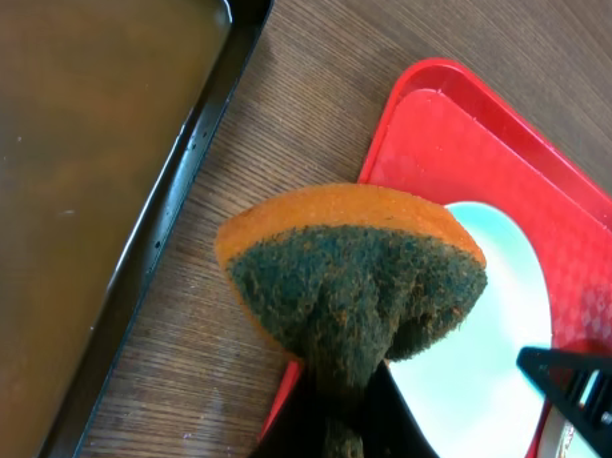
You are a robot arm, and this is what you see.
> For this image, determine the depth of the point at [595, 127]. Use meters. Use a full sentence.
Along the camera's viewing axis, the point at [595, 127] is 0.351m out.
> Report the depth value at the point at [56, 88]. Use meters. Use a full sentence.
In this image, the depth of the point at [56, 88] is roughly 0.176m.
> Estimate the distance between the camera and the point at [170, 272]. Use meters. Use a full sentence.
The camera is separated from the point at [170, 272] by 0.198m.
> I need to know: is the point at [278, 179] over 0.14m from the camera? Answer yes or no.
yes
